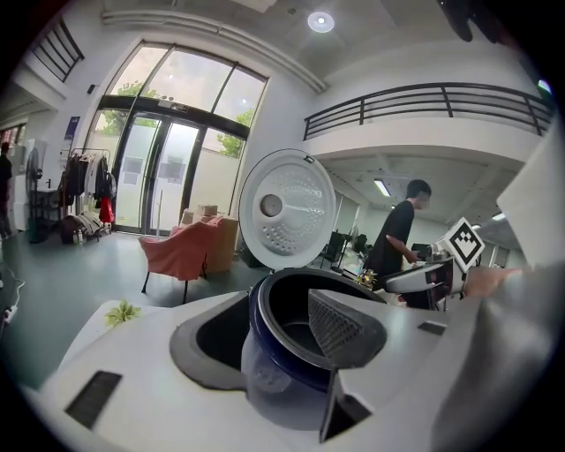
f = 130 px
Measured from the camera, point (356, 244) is 6.07 metres away.
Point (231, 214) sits 2.78 metres from the camera.
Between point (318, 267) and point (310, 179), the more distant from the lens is point (318, 267).
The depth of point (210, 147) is 2.37 metres.
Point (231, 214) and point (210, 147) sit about 1.51 metres from each other.
